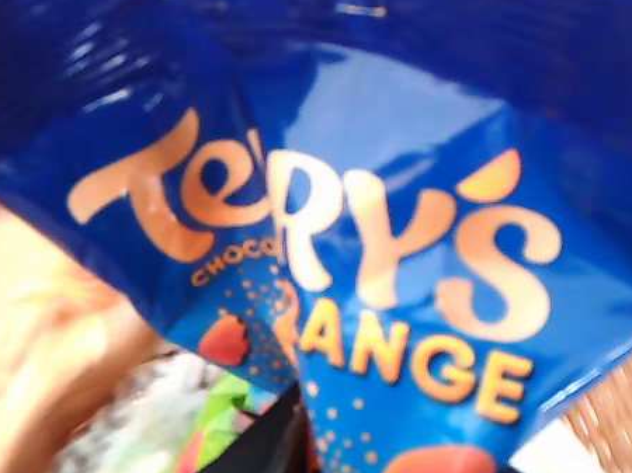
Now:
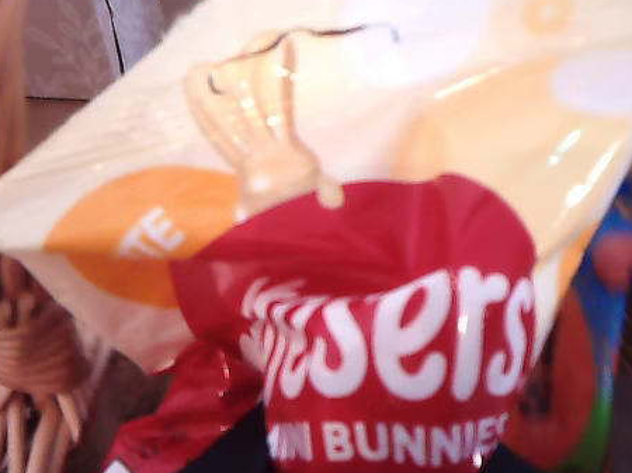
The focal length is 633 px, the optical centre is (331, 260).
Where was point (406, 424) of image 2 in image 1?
moved
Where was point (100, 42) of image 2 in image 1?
out of view
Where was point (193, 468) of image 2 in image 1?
on the gripper
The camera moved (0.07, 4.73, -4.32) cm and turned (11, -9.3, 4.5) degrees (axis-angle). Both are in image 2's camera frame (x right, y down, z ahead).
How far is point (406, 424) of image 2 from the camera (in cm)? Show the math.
Same point in image 1: it moved, so can't triangulate
Depth ~ 7.2 cm
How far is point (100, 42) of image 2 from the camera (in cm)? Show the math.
Same point in image 1: out of view, so can't triangulate
Depth ~ 41.7 cm
